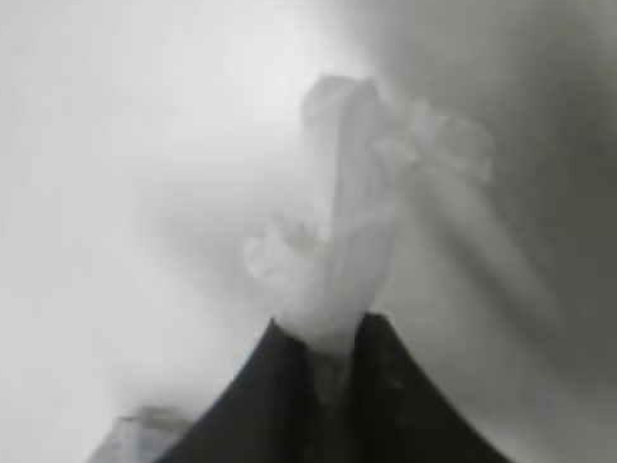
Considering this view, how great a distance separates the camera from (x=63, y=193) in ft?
0.708

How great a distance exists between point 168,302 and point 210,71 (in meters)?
0.083

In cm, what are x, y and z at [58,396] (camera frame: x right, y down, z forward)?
(-9.4, 6.2, 23.9)

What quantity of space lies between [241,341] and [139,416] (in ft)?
0.164

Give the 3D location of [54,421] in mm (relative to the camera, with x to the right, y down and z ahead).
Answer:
(-96, 72, 242)

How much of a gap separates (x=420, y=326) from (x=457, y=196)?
0.155ft

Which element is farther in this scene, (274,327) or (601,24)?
(601,24)

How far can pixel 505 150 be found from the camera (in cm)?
19.7

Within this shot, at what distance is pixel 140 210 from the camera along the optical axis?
215 millimetres

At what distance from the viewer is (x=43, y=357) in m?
0.235

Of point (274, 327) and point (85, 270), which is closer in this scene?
point (274, 327)

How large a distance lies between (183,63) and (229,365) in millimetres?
107

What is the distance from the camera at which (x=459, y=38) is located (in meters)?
0.188

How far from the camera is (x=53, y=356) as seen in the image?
0.235 m

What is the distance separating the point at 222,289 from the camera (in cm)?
22.0

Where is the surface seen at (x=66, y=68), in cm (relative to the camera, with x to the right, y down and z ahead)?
(-7.9, -5.3, 20.3)

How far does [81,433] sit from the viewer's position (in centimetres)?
24.2

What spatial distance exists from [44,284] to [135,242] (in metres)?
0.038

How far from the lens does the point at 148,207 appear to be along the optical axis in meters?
0.214

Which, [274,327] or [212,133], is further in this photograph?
[212,133]
